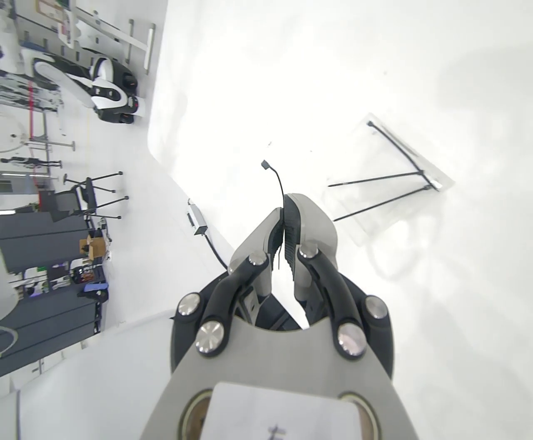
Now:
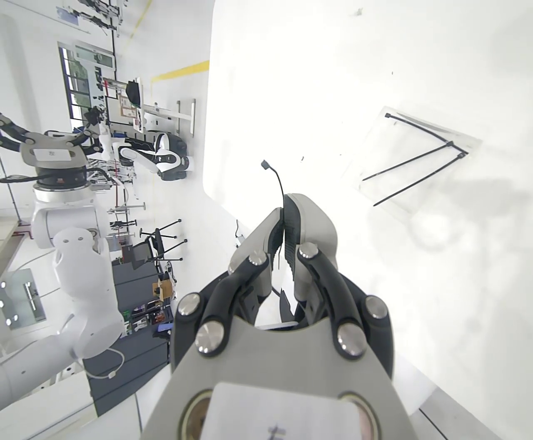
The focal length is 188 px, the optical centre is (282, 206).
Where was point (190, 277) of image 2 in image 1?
[129, 239]
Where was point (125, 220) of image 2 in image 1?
[45, 158]
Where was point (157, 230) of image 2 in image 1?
[89, 179]
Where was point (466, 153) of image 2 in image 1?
[432, 186]
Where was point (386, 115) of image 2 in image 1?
[369, 123]
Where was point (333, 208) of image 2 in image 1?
hidden
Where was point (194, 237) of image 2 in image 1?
[138, 195]
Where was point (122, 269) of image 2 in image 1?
[37, 218]
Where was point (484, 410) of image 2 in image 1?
hidden
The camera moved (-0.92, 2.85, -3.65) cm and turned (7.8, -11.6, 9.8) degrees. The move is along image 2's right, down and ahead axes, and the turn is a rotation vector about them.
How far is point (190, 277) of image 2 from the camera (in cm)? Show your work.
Same point in image 1: (129, 239)
Lens distortion: small
With the camera's turn undone = (129, 239) rotated by (-7.8, 11.6, -9.8) degrees = (188, 281)
Disparity in y = 281 - 277 = 4 px, too small to triangulate
Depth by eye: about 333.5 cm
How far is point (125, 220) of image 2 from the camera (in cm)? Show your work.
Same point in image 1: (45, 158)
Lens distortion: small
With the camera's turn undone = (45, 158) rotated by (-7.8, 11.6, -9.8) degrees = (124, 221)
Disparity in x = 124 - 125 = -1 px, too small to triangulate
Depth by eye: about 505.7 cm
